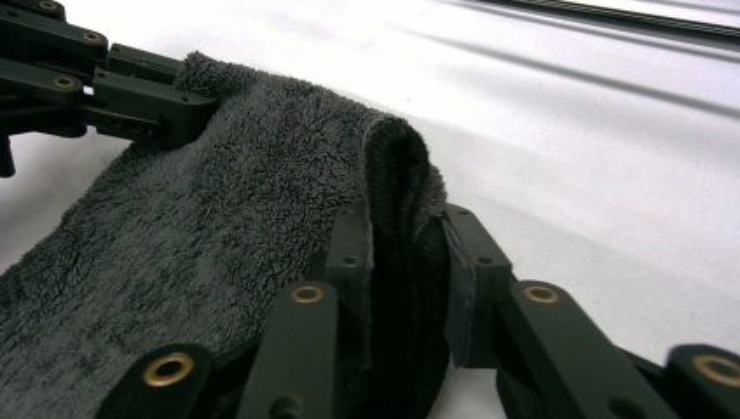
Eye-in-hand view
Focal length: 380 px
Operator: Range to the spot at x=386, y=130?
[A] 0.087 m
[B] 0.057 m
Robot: A
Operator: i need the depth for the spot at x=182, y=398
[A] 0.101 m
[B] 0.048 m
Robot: B
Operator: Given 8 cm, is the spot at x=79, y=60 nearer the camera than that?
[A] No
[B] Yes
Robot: A
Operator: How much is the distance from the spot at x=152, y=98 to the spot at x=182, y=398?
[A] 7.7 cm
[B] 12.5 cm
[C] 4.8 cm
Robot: B
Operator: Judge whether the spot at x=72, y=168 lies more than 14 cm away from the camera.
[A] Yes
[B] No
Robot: A
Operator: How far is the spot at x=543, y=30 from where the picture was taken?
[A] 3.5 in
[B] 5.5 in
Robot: B
